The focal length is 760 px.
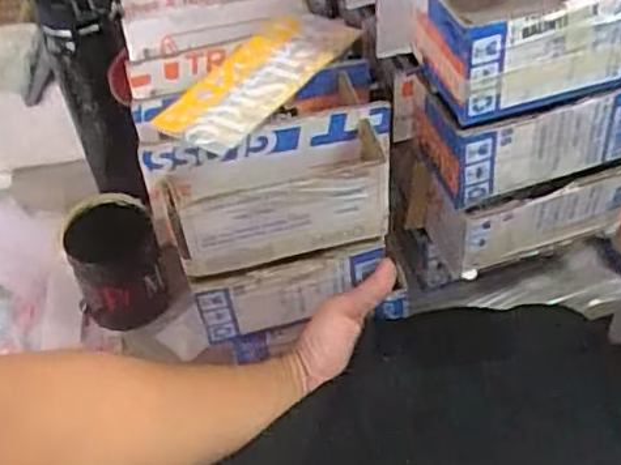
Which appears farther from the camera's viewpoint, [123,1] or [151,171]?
[123,1]

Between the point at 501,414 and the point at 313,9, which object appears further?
the point at 313,9

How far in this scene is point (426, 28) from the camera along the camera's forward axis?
1.851ft

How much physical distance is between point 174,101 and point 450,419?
0.312m

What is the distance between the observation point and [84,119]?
0.832m

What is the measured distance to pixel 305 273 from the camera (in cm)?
58.7

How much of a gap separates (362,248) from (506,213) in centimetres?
12.5

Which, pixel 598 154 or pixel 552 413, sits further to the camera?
pixel 598 154

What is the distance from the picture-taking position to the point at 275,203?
0.526 meters

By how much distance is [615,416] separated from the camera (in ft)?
1.682

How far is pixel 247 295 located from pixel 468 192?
0.625ft

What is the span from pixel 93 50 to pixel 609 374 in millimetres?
532

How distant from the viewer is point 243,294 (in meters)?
0.590

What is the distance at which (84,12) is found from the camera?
70.7 centimetres

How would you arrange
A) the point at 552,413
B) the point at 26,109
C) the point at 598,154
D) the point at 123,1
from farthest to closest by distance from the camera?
the point at 26,109, the point at 123,1, the point at 598,154, the point at 552,413

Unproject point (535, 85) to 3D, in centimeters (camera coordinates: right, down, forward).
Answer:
(15.9, -10.4, 53.8)

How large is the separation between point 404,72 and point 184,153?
190 mm

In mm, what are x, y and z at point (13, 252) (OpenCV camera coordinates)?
(-325, 22, 834)

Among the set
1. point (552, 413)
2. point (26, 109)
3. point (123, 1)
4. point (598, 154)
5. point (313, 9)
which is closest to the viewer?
point (552, 413)

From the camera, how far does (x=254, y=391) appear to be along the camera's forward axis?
1.766 ft

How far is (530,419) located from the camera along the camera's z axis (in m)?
0.525

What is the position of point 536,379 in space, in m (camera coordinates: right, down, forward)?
(0.158, 0.103, 0.532)

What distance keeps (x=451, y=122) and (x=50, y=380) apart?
336 millimetres
